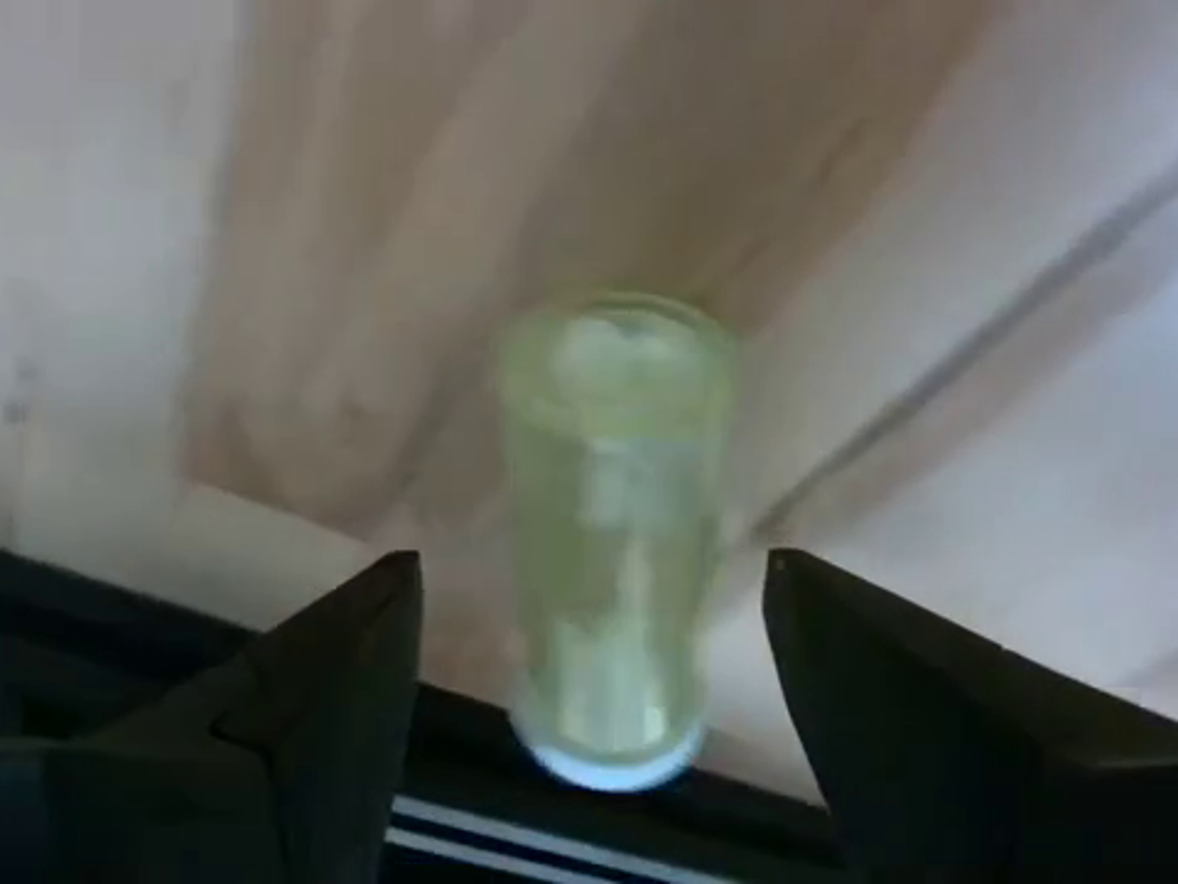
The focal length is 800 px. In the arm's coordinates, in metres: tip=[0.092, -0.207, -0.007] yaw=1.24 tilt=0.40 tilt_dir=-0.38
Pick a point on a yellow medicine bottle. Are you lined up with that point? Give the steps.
Yellow medicine bottle: pixel (612, 529)
Spot straight below the gripper: (594, 588)
Gap right in the image ≈ 0.001 m
Gap up in the image ≈ 0.014 m
Image right, in the arm's axes = (cos(yaw), sin(yaw)) = (cos(1.24), sin(1.24)) = (0.325, 0.946)
Image up, in the arm's axes = (-sin(yaw), cos(yaw)) = (-0.946, 0.325)
Move = gap right × image right + gap up × image up = 0.001 × (0.325, 0.946) + 0.014 × (-0.946, 0.325) = (-0.013, 0.005) m
Goal = tip + move = (0.092, -0.207) + (-0.013, 0.005) = (0.079, -0.202) m
Distance to move = √((-0.013)² + 0.005²) = 0.014 m
Lined up (within 0.02 m)? 0.014 < 0.02, so yes
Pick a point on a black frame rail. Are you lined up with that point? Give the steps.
Black frame rail: pixel (23, 713)
Spot straight below the gripper: (594, 588)
Gap right in the image ≈ -0.081 m
Gap up in the image ≈ -0.015 m
Image right, in the arm's axes = (cos(yaw), sin(yaw)) = (cos(1.24), sin(1.24)) = (0.325, 0.946)
Image up, in the arm's axes = (-sin(yaw), cos(yaw)) = (-0.946, 0.325)
Move = gap right × image right + gap up × image up = -0.081 × (0.325, 0.946) + (-0.015) × (-0.946, 0.325) = (-0.012, -0.082) m
Goal = tip + move = (0.092, -0.207) + (-0.012, -0.082) = (0.080, -0.289) m
Distance to move = √((-0.012)² + (-0.082)²) = 0.083 m
Lined up (within 0.02 m)? 0.083 ≥ 0.02, so no
